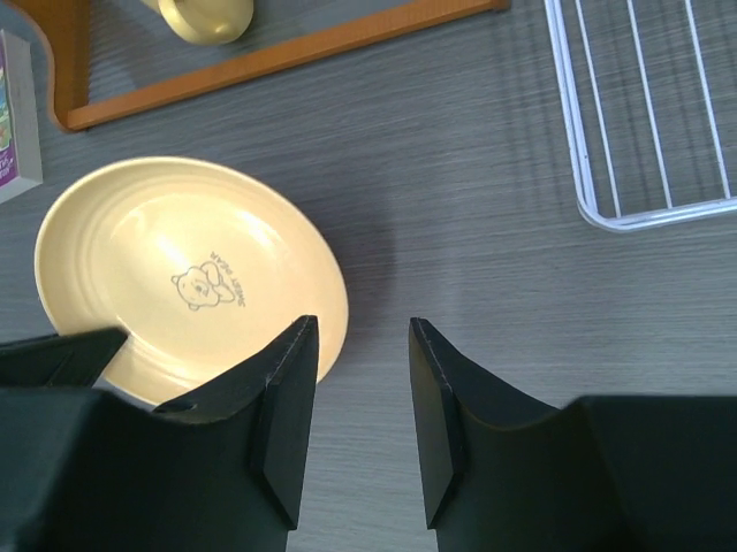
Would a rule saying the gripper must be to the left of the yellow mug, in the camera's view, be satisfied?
No.
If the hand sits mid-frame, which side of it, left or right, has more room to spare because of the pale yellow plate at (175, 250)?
Right.
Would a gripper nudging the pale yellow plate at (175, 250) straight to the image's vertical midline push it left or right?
Right.
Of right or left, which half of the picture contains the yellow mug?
Left.
